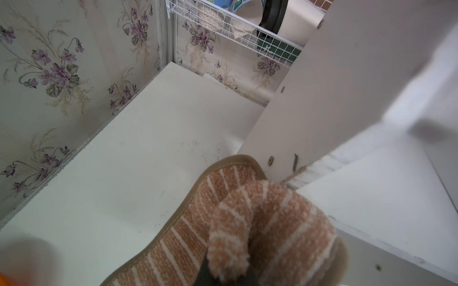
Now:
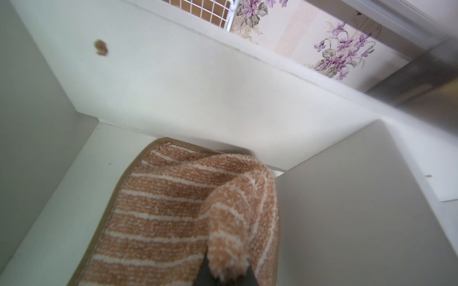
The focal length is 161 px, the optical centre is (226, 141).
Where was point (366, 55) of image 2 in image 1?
out of view
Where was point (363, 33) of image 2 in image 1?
out of view
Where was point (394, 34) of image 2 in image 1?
out of view
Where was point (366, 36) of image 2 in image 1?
out of view
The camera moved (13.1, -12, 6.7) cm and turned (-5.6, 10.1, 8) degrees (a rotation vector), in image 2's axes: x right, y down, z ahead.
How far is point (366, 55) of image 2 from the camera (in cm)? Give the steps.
Same point in image 1: out of view, so can't triangulate
Depth by eye ≈ 33.8 cm
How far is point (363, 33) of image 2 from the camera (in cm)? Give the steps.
Same point in image 1: out of view, so can't triangulate
Depth by eye ≈ 31.0 cm
